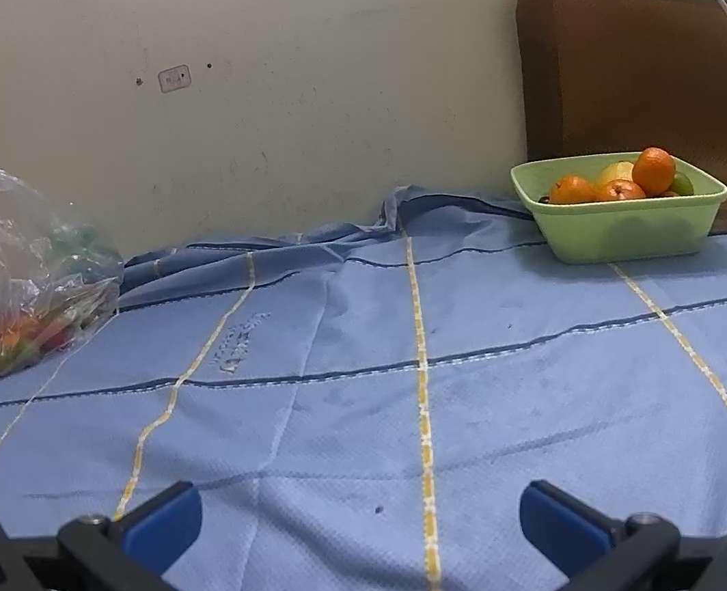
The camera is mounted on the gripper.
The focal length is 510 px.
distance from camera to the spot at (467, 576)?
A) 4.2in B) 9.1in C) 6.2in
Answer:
C)
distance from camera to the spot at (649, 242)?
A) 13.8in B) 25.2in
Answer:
A)
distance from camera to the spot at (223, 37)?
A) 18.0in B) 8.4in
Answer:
A)
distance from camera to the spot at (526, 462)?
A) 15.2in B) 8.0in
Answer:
B)
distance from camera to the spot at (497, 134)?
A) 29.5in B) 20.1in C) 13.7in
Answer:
B)
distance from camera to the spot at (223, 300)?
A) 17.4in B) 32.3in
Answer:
A)
